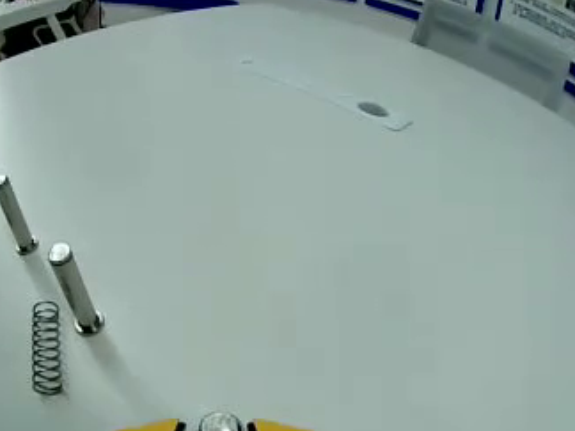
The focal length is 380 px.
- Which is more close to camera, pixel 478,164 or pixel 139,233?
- pixel 139,233
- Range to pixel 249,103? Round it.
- roughly 42 cm
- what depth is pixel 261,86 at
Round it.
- roughly 47 cm
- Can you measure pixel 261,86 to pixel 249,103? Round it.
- roughly 6 cm
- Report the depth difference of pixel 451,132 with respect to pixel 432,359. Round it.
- roughly 25 cm
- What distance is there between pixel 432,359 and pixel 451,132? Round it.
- roughly 34 cm
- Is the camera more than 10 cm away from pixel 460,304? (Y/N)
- Y
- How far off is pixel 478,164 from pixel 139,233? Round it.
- roughly 37 cm
